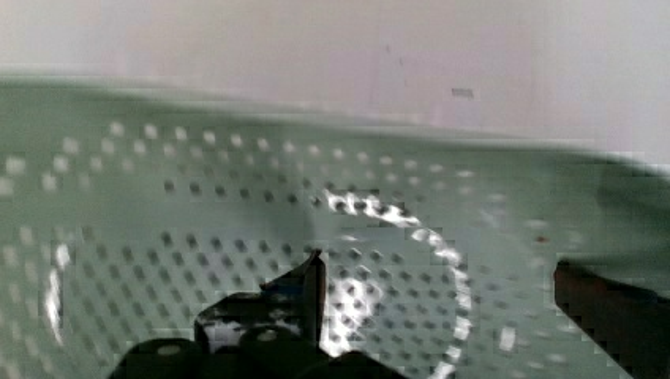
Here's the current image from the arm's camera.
Operator: Given 40 cm, is pixel (x=410, y=187) nearer the camera than that?
Robot: yes
Operator: What is the true 3D distance from pixel (x=617, y=349) to pixel (x=264, y=127)? (Unit: cm)
Robot: 13.5
Operator: Which is closer to where the photo was taken from, pixel (x=277, y=316) or pixel (x=264, y=93)?
Robot: pixel (x=277, y=316)
Operator: Seen from the camera, which is farther off, pixel (x=274, y=348) or pixel (x=264, y=127)?
Robot: pixel (x=264, y=127)
Operator: I need to know: is pixel (x=617, y=349) over 6 cm from the camera?
Robot: yes
Operator: How far from the camera would you say pixel (x=209, y=128) is? (Unit: cm)
Robot: 18.6
Operator: Could you work out the distance between pixel (x=274, y=348) and pixel (x=264, y=93)? (Unit: cm)
Robot: 11.2
Operator: Please determine how far apart pixel (x=209, y=128) and pixel (x=277, y=316) are. (Unit: cm)
Robot: 9.5
